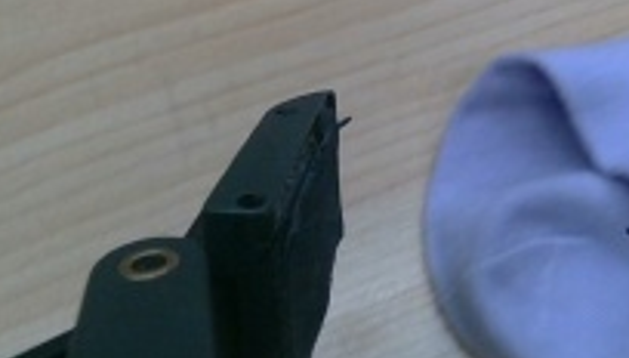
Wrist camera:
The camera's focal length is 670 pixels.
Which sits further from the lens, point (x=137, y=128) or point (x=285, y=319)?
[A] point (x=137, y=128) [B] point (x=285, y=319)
A
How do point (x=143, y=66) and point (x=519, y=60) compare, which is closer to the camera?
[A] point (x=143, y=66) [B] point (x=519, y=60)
B
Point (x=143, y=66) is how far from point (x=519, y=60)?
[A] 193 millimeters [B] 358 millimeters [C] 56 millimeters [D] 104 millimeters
D
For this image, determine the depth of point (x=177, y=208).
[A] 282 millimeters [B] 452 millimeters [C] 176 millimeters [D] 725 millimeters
C
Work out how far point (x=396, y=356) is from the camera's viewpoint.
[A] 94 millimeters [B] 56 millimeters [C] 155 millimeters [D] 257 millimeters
C
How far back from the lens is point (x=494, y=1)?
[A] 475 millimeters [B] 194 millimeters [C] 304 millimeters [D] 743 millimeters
B
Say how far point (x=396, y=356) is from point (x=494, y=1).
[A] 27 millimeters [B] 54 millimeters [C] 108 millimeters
C
